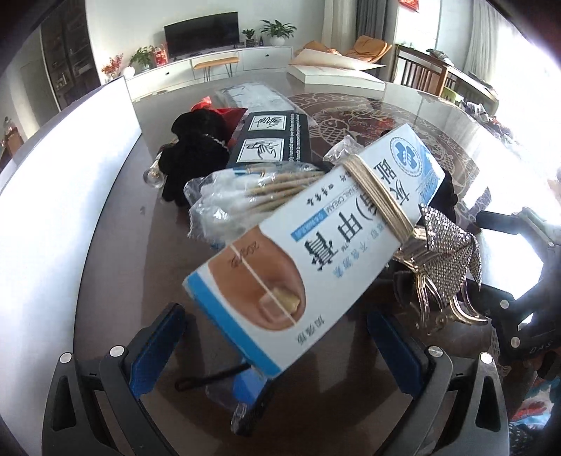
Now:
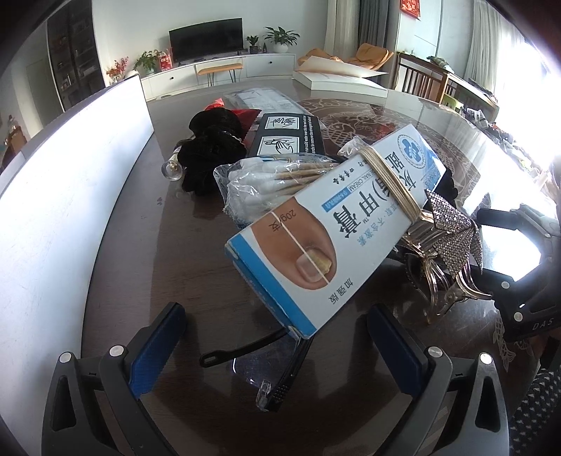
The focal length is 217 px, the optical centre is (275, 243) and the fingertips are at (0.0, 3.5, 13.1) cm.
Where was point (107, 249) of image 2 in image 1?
[95, 257]
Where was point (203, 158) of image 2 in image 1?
[182, 166]
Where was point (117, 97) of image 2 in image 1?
[104, 100]
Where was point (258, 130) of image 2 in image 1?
[242, 132]
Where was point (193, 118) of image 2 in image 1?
[176, 121]
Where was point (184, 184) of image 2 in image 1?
[164, 194]
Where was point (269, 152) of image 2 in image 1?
[250, 158]
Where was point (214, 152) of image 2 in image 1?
[195, 158]
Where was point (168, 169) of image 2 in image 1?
[150, 176]
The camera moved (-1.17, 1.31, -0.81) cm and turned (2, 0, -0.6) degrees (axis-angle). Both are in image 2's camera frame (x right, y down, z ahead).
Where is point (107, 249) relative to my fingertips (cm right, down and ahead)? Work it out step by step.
In image 1: (95, 257)
Lens distortion: too large to triangulate
Estimated depth ≈ 13.8 cm
Right of the camera ≈ -13.8 cm
Down from the camera ≈ 0.5 cm
From the fingertips = (right, down, depth) − fingertips = (-13.8, 0.5, 13.8) − (0.0, 3.5, 13.1) = (-13.8, -3.0, 0.7) cm
Would the fingertips close on that exact spot? no
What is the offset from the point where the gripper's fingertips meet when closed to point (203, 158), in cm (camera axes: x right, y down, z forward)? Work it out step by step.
In image 1: (182, 166)
Lens distortion: too large to triangulate
Estimated depth ≈ 15.4 cm
Right of the camera ≈ -5.7 cm
Down from the camera ≈ -6.7 cm
From the fingertips = (right, down, depth) − fingertips = (-5.7, -6.7, 15.4) − (0.0, 3.5, 13.1) = (-5.7, -10.2, 2.3) cm
Would the fingertips close on that exact spot? no
